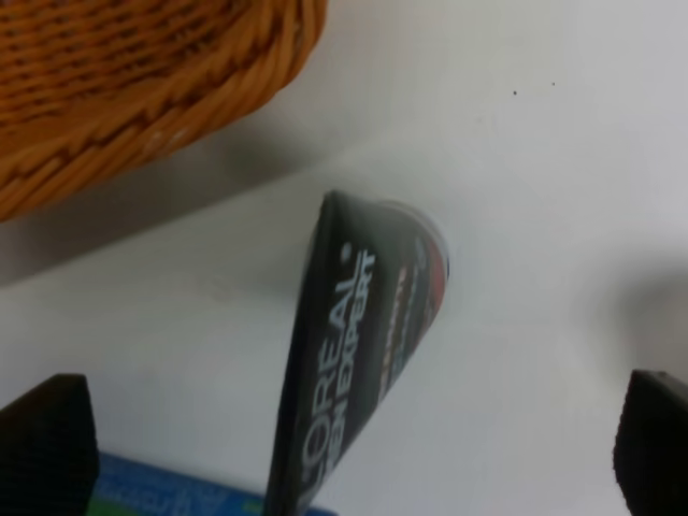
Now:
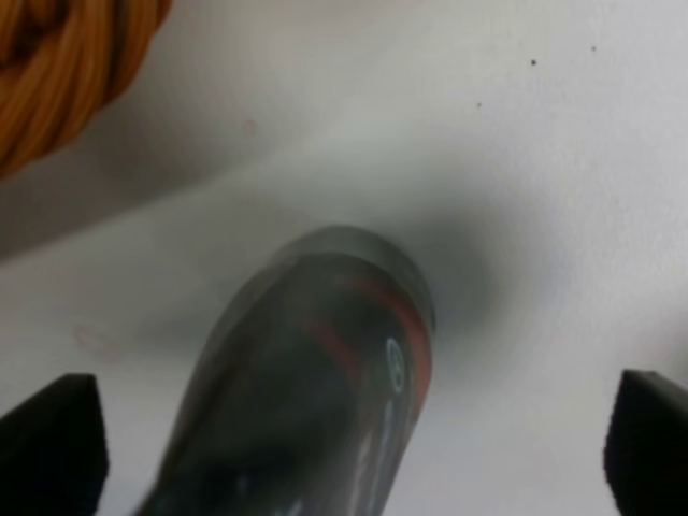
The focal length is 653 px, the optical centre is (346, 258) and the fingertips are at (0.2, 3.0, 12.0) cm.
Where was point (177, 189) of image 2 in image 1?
[277, 177]
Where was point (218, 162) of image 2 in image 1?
[307, 158]
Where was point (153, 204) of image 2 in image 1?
[259, 188]
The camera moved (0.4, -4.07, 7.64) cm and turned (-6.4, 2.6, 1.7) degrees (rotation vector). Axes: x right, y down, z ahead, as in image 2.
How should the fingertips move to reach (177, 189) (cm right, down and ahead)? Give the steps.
Match in image 1: (277, 177)
Lens distortion: small
Without the rotation = (277, 177) rotated by (6.4, -2.6, -1.7) degrees = (242, 103)
Parallax in y = 103 - 189 = -86 px
Pixels from centre = 103 - 258 = -155 px
Depth = (focal length * move down - pixels from centre * move ahead) / parallax = (653 * (-4.07) - (-155) * 7.64) / (-86) = (-2657.71 - (-1184.2)) / (-86) = -1473.51 / (-86) = 17.1 cm
Right of the camera = (x - centre x) * depth / focal length = (177 - 346) * 17.1 / 653 = -4.4 cm
Down from the camera = (y - centre y) * depth / focal length = (189 - 258) * 17.1 / 653 = -1.8 cm
From the fingertips = (right, down, depth) - fingertips = (-4.4, -1.8, 17.1) - (0.2, 3.0, 12.0) = (-4.6, -4.8, 5.1) cm
Between the fingers? no
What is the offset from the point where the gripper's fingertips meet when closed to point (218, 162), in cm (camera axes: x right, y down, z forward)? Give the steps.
Match in image 1: (307, 158)
Lens distortion: small
Without the rotation = (307, 158) rotated by (6.4, -2.6, -1.7) degrees = (272, 83)
Parallax in y = 83 - 162 = -79 px
Pixels from centre = 83 - 258 = -175 px
Depth = (focal length * move down - pixels from centre * move ahead) / parallax = (653 * (-4.07) - (-175) * 7.64) / (-79) = (-2657.71 - (-1337)) / (-79) = -1320.71 / (-79) = 16.7 cm
Right of the camera = (x - centre x) * depth / focal length = (218 - 346) * 16.7 / 653 = -3.3 cm
Down from the camera = (y - centre y) * depth / focal length = (162 - 258) * 16.7 / 653 = -2.5 cm
From the fingertips = (right, down, depth) - fingertips = (-3.3, -2.5, 16.7) - (0.2, 3.0, 12.0) = (-3.5, -5.5, 4.7) cm
Between the fingers? no
